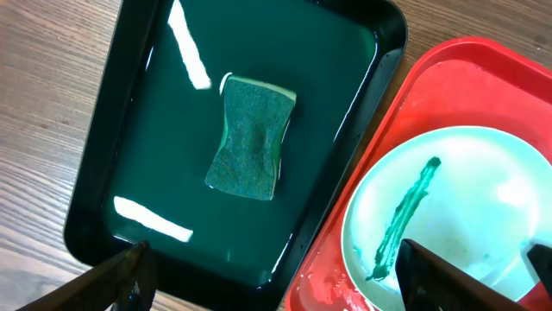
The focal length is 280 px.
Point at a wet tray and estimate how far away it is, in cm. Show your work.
Position in the image: (319, 47)
Opposite edges: (97, 102), (345, 167)
Apparent size = sqrt((345 - 97)^2 + (167 - 102)^2) = 256 px
Real size: about 19.6 cm
Depth = focal length * real size / apparent size = 280 * 19.6 / 256 = 21.4 cm
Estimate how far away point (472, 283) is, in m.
0.064
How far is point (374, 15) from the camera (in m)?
0.207
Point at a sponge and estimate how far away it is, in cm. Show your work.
Position in the image: (260, 103)
Opposite edges: (236, 194), (262, 82)
Apparent size = sqrt((262 - 236)^2 + (194 - 82)^2) = 115 px
Real size: about 9.0 cm
Depth = focal length * real size / apparent size = 280 * 9.0 / 115 = 21.9 cm
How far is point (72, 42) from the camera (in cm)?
23.0
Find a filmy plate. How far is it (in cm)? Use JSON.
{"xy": [481, 216], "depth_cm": 25.0}
